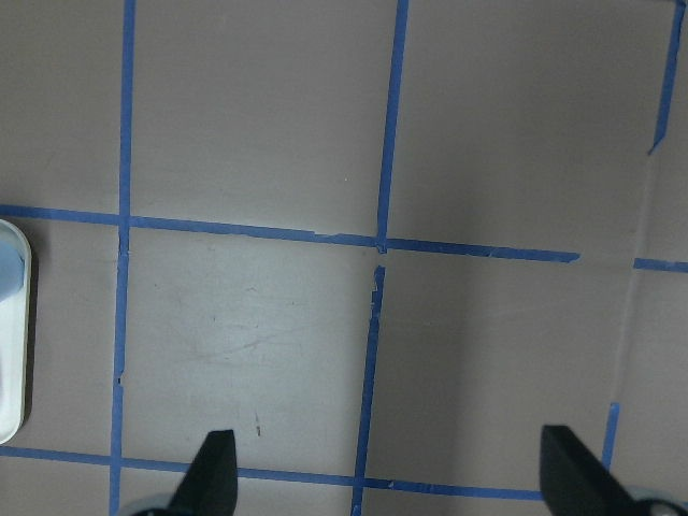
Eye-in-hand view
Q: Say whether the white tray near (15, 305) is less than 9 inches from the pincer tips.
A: No
